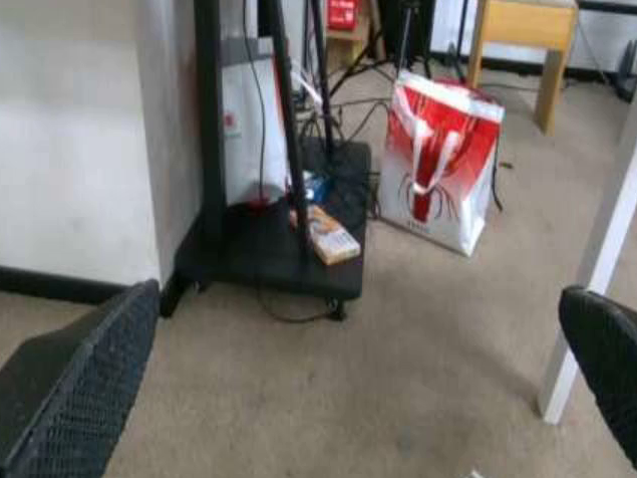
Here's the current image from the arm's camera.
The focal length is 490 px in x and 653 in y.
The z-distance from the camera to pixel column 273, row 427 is 33.8 in.
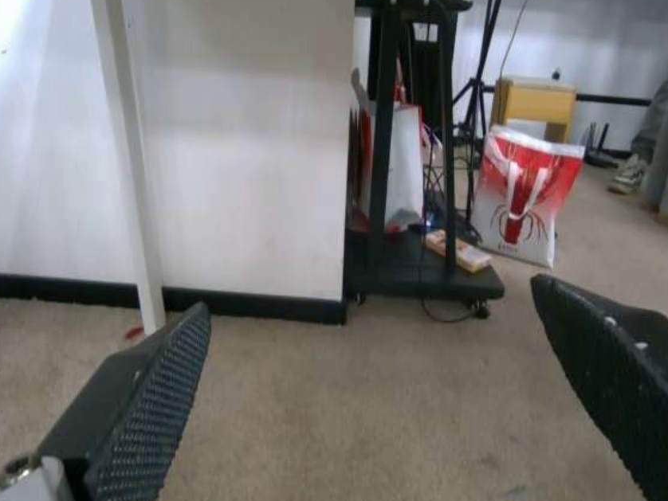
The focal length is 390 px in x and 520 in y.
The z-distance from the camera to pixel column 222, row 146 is 32.8 in.
